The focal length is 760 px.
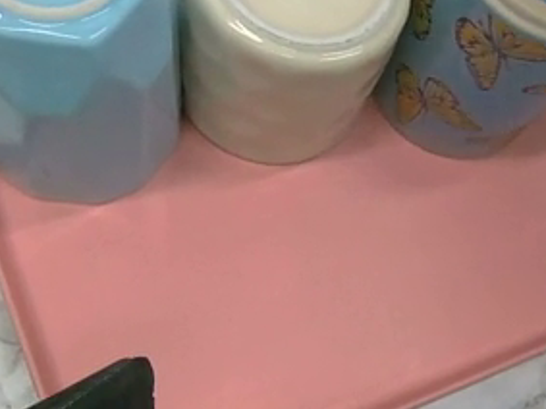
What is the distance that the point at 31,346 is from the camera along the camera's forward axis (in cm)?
30.3

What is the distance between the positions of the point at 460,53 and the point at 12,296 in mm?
197

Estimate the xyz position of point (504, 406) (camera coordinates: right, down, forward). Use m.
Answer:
(0.106, 0.092, 0.329)

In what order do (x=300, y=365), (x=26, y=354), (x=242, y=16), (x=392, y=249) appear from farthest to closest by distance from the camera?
(x=392, y=249)
(x=300, y=365)
(x=26, y=354)
(x=242, y=16)

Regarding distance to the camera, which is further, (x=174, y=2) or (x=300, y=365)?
(x=300, y=365)

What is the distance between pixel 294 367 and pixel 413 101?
129mm

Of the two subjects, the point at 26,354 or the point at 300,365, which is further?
the point at 300,365

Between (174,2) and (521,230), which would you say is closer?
(174,2)

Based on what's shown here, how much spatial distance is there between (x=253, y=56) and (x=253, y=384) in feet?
0.436

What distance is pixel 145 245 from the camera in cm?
32.9

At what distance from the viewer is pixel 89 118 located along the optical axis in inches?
10.50

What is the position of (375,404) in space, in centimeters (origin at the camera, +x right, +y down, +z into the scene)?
(4.4, 8.6, 31.9)

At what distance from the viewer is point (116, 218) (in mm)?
331

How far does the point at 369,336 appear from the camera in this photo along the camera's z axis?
32.9cm

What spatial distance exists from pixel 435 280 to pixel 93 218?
151mm

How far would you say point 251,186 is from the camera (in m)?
0.345

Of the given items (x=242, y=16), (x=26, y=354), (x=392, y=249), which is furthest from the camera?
(x=392, y=249)

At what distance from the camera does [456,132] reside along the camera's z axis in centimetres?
33.8

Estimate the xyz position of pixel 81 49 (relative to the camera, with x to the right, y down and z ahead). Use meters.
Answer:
(-0.054, -0.045, 0.237)

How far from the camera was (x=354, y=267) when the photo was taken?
339 millimetres

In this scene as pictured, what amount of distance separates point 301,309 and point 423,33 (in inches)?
4.97

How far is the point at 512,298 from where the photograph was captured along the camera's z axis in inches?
13.55

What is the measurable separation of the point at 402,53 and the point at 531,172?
96mm
